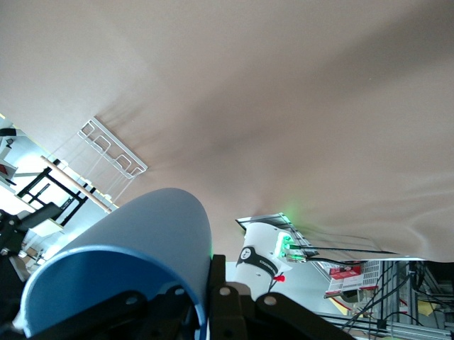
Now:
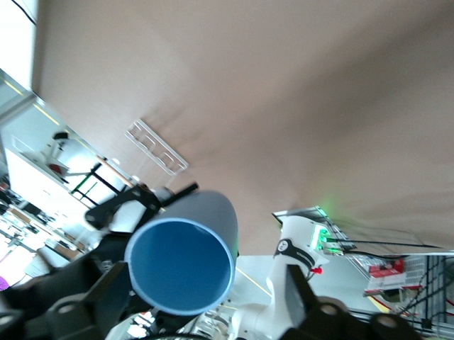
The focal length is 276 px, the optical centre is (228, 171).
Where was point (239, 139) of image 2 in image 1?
[201, 142]
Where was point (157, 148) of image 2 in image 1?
[113, 149]
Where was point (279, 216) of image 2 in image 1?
[242, 222]
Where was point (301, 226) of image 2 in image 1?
[264, 233]
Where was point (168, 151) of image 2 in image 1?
[125, 152]
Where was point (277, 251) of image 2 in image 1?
[240, 260]
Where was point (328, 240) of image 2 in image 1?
[291, 247]
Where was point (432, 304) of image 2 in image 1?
[387, 305]
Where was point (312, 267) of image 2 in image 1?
[275, 275]
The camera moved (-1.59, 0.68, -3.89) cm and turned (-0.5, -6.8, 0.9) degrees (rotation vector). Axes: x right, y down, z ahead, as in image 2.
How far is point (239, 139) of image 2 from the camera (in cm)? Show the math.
Match in image 1: (201, 142)
Lens distortion: small
With the camera's turn undone = (201, 142) rotated by (0.5, 6.8, -0.9) degrees = (233, 140)
Disparity in x = 233 − 239 = -6 px, too small to triangulate
Depth by eye ≈ 76.2 cm
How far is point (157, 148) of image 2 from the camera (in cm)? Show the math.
Match in image 1: (113, 149)
Lens distortion: small
With the camera's turn undone = (113, 149) rotated by (0.5, 6.8, -0.9) degrees = (149, 149)
Disparity in x = 149 − 157 = -8 px, too small to triangulate
Depth by eye ≈ 98.1 cm
